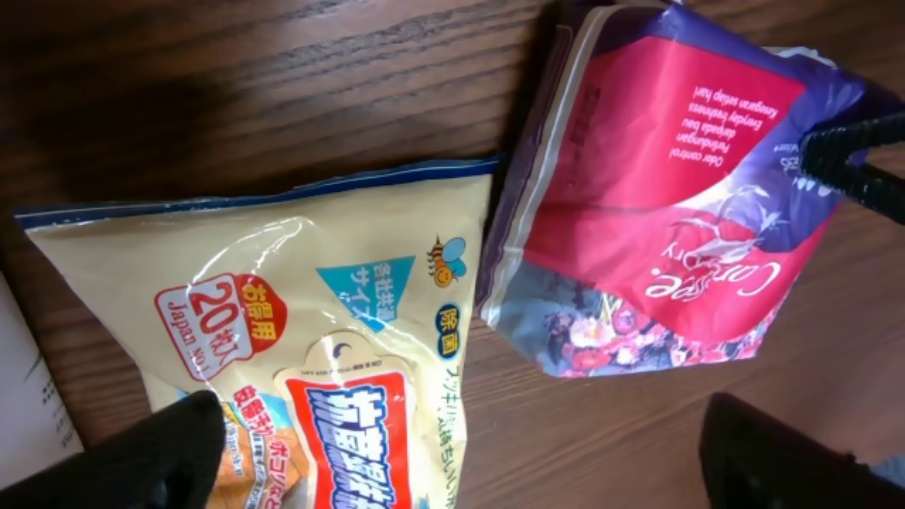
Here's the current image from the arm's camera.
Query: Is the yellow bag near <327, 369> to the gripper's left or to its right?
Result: left
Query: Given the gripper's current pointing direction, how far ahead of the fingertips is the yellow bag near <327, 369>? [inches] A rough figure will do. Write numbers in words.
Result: two inches
